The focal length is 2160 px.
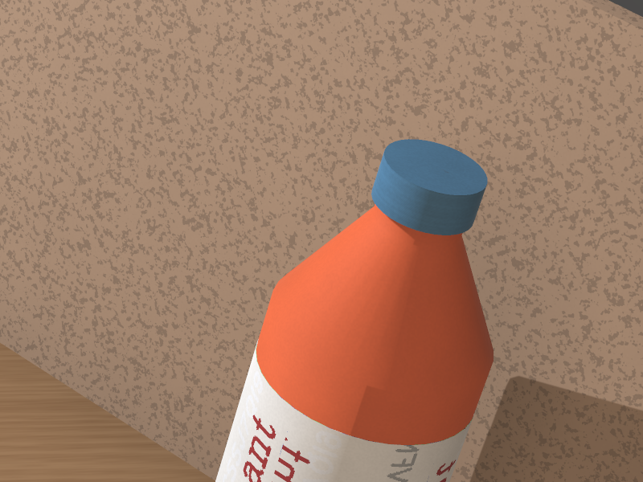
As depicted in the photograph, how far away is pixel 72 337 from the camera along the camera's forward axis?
76.9cm

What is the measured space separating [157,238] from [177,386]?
5.4 centimetres

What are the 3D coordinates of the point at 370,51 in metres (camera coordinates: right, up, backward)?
(0.015, 0.058, -0.664)

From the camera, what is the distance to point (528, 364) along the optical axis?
2.188 ft

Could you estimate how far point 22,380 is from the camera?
30.41 inches

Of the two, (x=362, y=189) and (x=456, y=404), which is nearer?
(x=456, y=404)

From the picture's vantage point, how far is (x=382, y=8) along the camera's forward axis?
0.657 metres

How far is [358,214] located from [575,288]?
0.077 metres

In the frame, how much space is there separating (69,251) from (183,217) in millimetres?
55

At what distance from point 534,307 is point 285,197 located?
93mm

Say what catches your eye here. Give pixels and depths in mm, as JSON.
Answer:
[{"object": "bottle", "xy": [373, 340], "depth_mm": 598}]

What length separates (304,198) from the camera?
69.5cm

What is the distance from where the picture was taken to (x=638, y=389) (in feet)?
2.126

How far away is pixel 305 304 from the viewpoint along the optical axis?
1.996ft

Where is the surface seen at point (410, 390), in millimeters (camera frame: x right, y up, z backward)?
(25, -42, -599)

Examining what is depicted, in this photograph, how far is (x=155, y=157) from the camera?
0.723m

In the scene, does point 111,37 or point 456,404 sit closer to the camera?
point 456,404

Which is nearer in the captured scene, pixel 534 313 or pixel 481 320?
pixel 481 320
